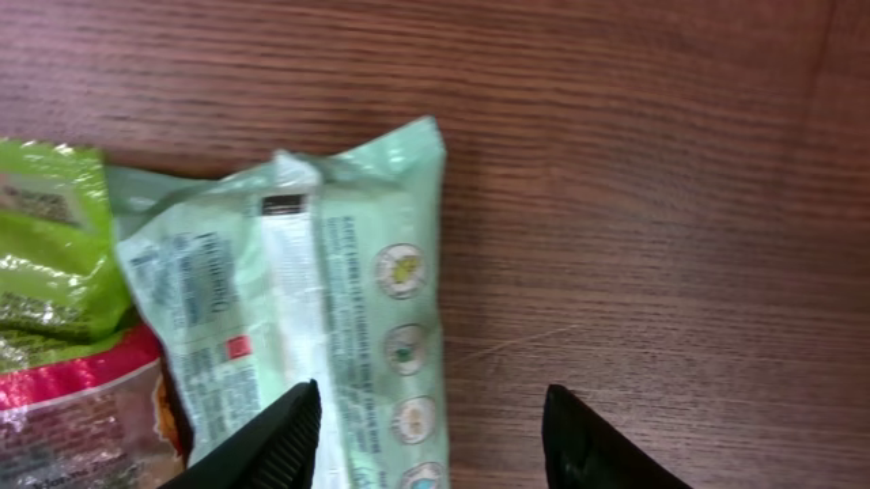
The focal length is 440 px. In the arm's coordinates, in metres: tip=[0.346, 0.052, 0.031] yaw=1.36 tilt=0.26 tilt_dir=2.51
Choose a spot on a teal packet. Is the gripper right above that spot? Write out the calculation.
Teal packet: at (373, 197)
Where the gripper would land: (424, 377)
Gap right in the image ≈ -0.011 m
Gap up in the image ≈ 0.044 m
Image right, in the arm's axes = (cos(yaw), sin(yaw)) = (cos(1.36), sin(1.36)) = (0.209, 0.978)
Image up, in the arm's axes = (-sin(yaw), cos(yaw)) = (-0.978, 0.209)
Move = gap right × image right + gap up × image up = -0.011 × (0.209, 0.978) + 0.044 × (-0.978, 0.209) = (-0.045, -0.002) m
New position = tip + move = (0.346, 0.052) + (-0.045, -0.002) = (0.301, 0.050) m
Length of the move = √((-0.045)² + (-0.002)²) = 0.045 m
Lined up (within 0.02 m)? 0.045 ≥ 0.02, so no
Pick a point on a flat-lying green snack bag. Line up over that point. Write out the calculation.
Flat-lying green snack bag: at (64, 299)
Where the gripper would land: (424, 377)
Gap right in the image ≈ -0.087 m
Gap up in the image ≈ 0.018 m
Image right, in the arm's axes = (cos(yaw), sin(yaw)) = (cos(1.36), sin(1.36)) = (0.209, 0.978)
Image up, in the arm's axes = (-sin(yaw), cos(yaw)) = (-0.978, 0.209)
Move = gap right × image right + gap up × image up = -0.087 × (0.209, 0.978) + 0.018 × (-0.978, 0.209) = (-0.036, -0.081) m
New position = tip + move = (0.346, 0.052) + (-0.036, -0.081) = (0.310, -0.029) m
Length of the move = √((-0.036)² + (-0.081)²) = 0.089 m
Already lined up (within 0.02 m)? 0.089 ≥ 0.02, so no
